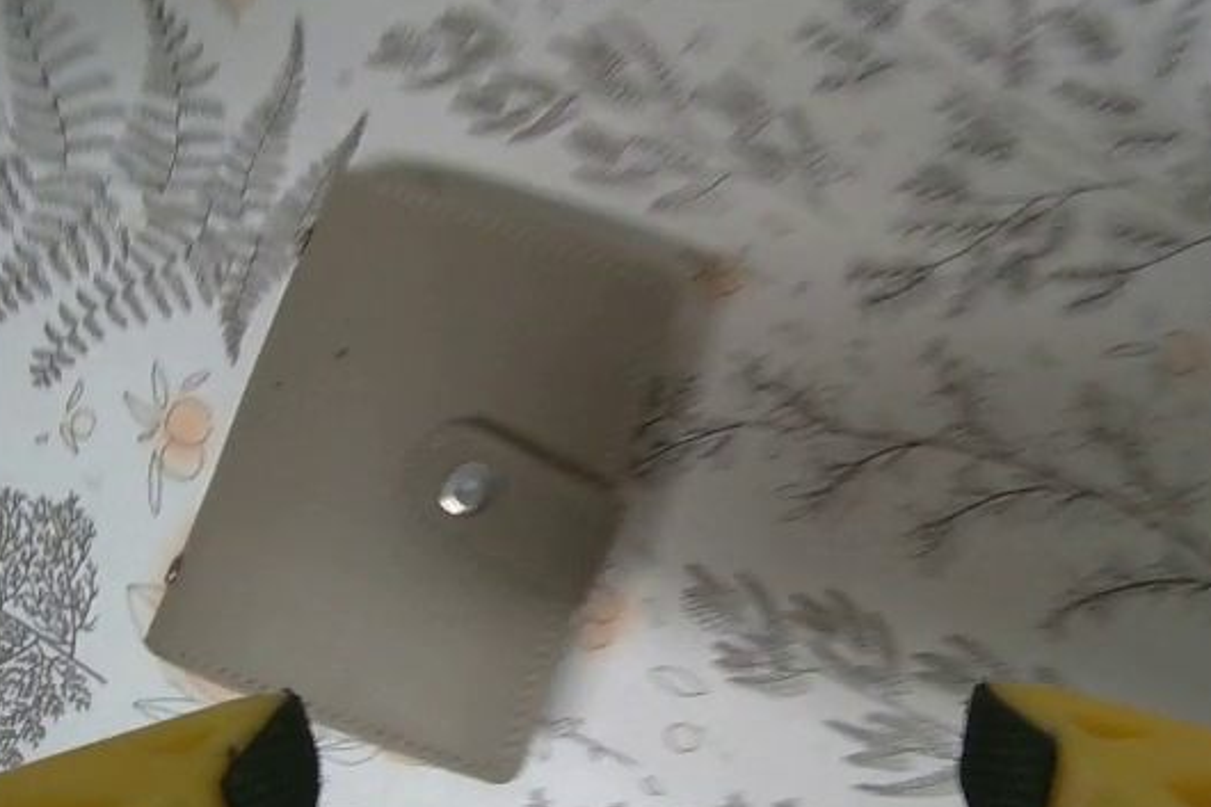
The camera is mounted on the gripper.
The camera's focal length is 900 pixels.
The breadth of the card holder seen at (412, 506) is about 81 mm.
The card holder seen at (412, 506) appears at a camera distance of 181 mm.
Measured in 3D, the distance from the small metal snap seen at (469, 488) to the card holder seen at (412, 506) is 12 mm.
